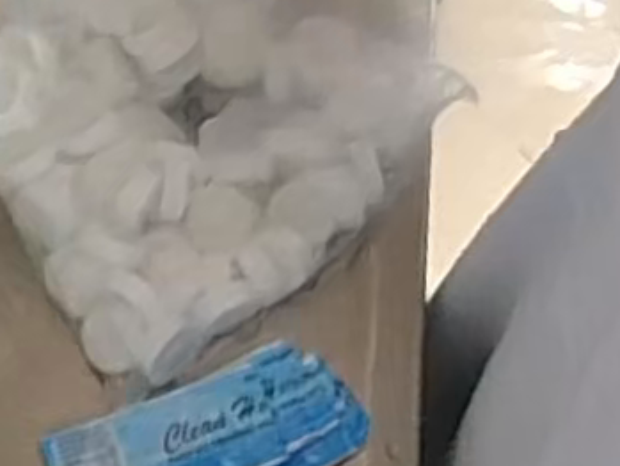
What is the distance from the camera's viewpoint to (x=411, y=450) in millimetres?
518

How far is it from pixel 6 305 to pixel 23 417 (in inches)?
2.11

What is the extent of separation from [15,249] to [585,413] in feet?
1.020

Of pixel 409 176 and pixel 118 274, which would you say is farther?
pixel 409 176

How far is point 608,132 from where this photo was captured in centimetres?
37.0

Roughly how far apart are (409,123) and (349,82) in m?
0.035

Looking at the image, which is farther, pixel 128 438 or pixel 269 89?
pixel 269 89

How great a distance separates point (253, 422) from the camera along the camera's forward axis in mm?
509

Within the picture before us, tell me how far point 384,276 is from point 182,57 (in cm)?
14.5

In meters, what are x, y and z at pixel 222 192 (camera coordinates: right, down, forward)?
(-0.041, -0.019, 0.533)

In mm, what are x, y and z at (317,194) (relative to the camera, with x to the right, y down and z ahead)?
(3, -18, 535)

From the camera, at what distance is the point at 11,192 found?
0.516 metres

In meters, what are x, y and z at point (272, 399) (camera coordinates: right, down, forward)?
(-0.017, 0.076, 0.514)

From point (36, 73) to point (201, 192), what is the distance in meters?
0.094

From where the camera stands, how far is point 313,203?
533 millimetres

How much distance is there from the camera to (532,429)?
14.97 inches

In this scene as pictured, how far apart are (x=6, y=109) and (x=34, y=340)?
0.107 metres

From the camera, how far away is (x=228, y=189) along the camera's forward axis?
0.533 metres

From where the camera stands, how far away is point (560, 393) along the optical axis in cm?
35.9

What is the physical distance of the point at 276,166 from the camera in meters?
0.538
